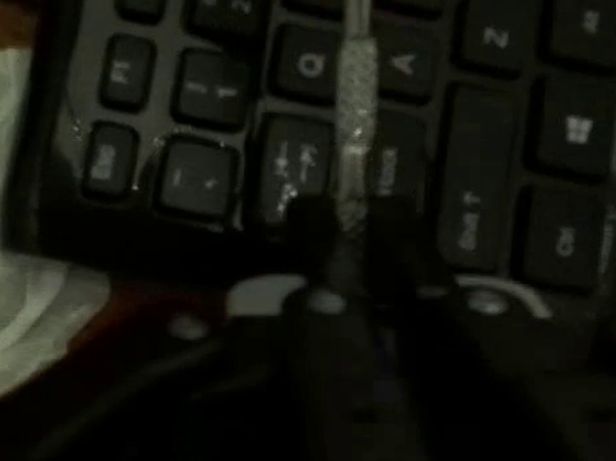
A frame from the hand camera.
- the spot at pixel (30, 50) depth (from camera): 0.215 m
- the spot at pixel (346, 394) z-depth: 0.104 m
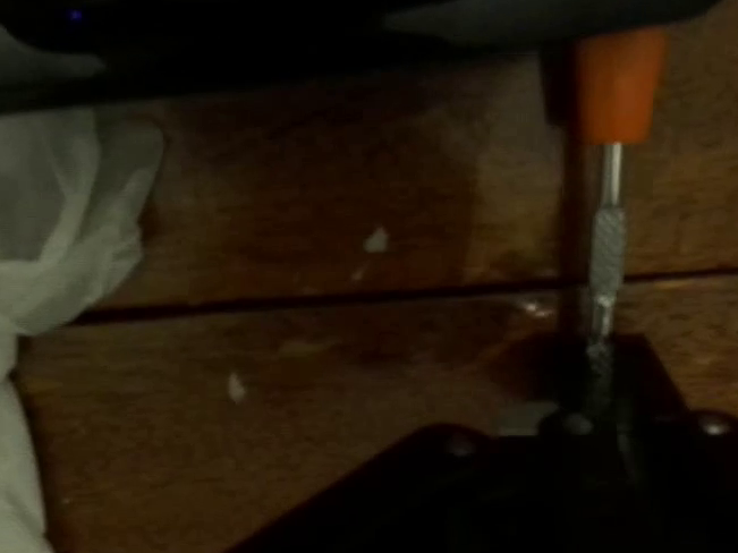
- the spatula at (607, 249) depth (from camera): 0.154 m
- the spot at pixel (202, 105) z-depth: 0.151 m
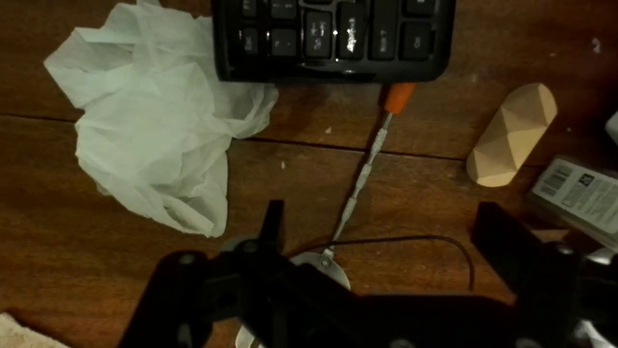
- the crumpled white sheet at (155, 121) depth (from camera): 0.216 m
- the wooden block at (511, 135) z-depth: 0.237 m
